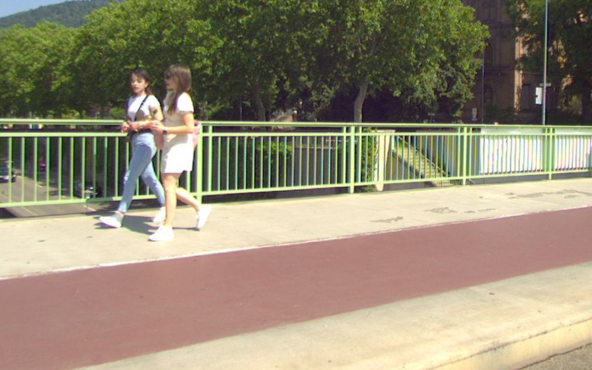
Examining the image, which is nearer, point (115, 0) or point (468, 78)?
point (468, 78)

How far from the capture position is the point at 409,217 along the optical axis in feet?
26.2

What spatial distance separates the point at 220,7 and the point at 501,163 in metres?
34.6

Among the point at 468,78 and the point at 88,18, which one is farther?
the point at 88,18

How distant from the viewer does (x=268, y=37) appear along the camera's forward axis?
4366 cm

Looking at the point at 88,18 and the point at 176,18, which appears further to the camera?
the point at 88,18

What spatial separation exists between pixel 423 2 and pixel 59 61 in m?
48.8

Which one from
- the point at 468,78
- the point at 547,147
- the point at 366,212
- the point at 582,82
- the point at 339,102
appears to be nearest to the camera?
the point at 366,212

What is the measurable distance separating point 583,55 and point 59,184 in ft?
147

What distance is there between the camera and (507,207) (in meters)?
8.86

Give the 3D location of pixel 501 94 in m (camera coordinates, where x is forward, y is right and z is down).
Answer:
(69.43, 22.30, -9.46)

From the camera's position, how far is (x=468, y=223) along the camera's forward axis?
761cm

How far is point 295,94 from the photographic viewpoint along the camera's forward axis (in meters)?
71.8

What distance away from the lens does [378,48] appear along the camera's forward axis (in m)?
46.2

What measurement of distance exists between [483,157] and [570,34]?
38958 millimetres

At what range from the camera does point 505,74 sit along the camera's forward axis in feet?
226

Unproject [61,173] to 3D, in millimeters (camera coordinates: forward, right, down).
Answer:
(7580, -2631, -138)

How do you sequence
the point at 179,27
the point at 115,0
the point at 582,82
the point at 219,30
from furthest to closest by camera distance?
1. the point at 115,0
2. the point at 179,27
3. the point at 582,82
4. the point at 219,30

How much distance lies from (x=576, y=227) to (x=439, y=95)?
58.2 meters

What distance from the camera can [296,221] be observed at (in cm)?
759

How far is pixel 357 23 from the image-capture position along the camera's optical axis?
40.4 m

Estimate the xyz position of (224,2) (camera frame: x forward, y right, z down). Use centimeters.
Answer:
(4350, -480, -1174)

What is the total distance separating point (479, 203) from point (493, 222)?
5.12 feet
